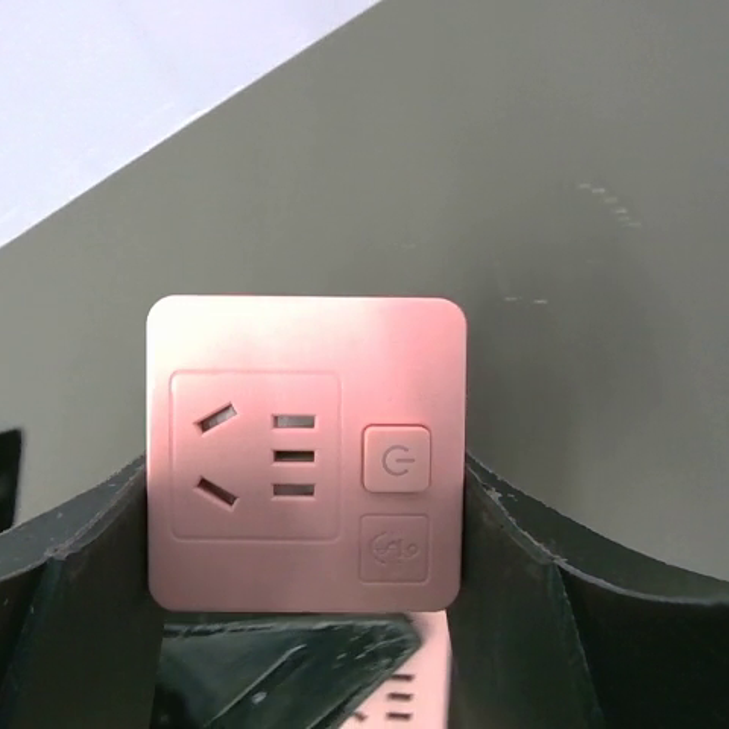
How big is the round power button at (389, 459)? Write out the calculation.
Real span ≈ 1.2 cm
Endpoints: (363, 459), (429, 459)
Apparent span = 429 - 363 = 66 px
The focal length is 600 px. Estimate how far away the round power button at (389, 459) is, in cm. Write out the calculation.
Depth = focal length × real span / apparent span = 600 × 1.2 / 66 = 10.9 cm
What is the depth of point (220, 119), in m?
0.372
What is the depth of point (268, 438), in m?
0.108
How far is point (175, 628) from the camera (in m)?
0.185
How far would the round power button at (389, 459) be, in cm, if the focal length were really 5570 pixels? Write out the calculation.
Depth = focal length × real span / apparent span = 5570 × 1.2 / 66 = 101.3 cm
